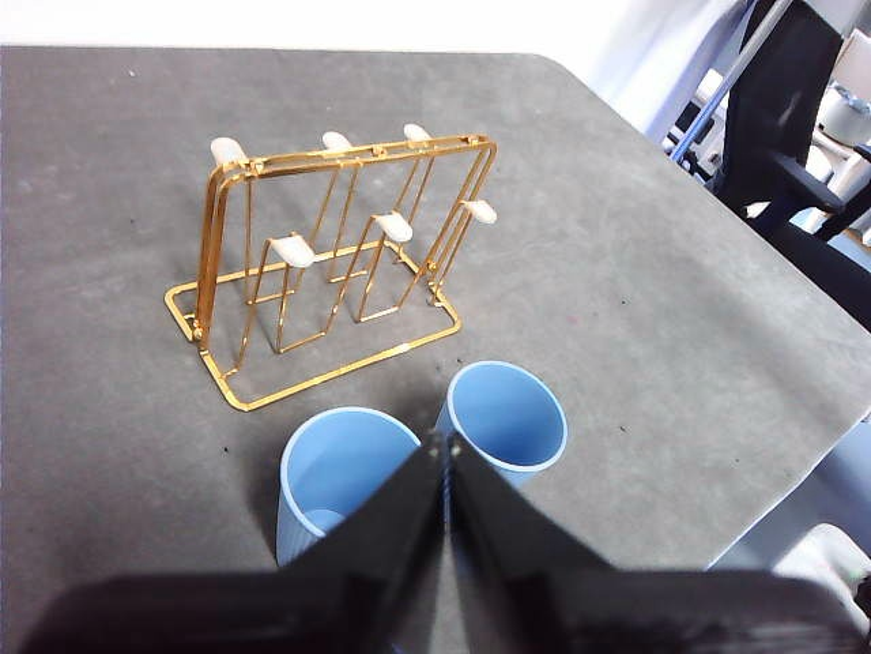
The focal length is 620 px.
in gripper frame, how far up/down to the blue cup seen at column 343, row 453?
Down by 5.1 inches

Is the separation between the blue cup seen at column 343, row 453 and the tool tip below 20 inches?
Yes

